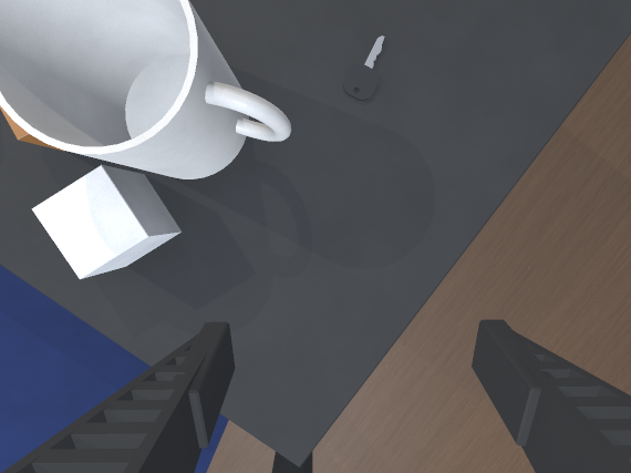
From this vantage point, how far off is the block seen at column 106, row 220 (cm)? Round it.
20 centimeters

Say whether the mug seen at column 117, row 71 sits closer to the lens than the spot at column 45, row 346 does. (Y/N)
Y

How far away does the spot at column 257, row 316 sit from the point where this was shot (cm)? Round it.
25 centimeters

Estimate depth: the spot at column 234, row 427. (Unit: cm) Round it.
115 centimeters

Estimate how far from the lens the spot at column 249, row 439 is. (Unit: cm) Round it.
116 centimeters

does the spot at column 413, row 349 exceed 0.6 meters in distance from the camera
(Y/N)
Y

